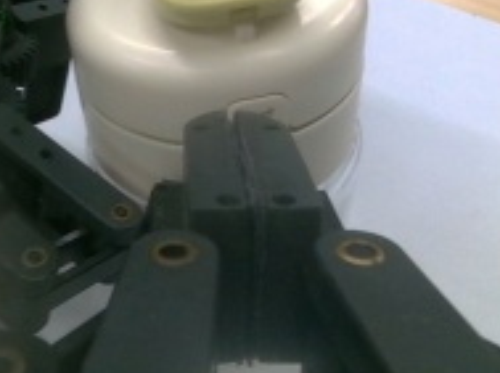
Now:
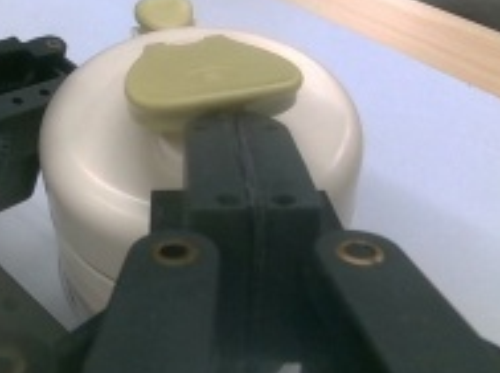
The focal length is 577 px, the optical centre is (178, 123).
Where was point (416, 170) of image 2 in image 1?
[425, 91]
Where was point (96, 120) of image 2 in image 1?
out of view
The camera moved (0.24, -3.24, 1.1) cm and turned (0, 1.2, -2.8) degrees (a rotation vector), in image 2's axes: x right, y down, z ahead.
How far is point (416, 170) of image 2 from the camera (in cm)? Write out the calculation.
Match in image 1: (425, 91)
Lens distortion: small
With the camera's turn undone = (425, 91) rotated by (0, -1.2, 2.8) degrees = (412, 103)
Shift in y = 103 − 170 = -67 px
Pixels from centre = 103 − 123 = -20 px
Depth = (focal length × move down − pixels from centre × move ahead) ÷ shift = (577 × (-3.24) − (-20) × 1.1) ÷ (-67) = (-1869.48 − (-22)) ÷ (-67) = -1847.48 ÷ (-67) = 27.6 cm
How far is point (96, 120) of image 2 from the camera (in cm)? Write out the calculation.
Match in image 1: out of view, so can't triangulate
Depth ≈ 12.1 cm
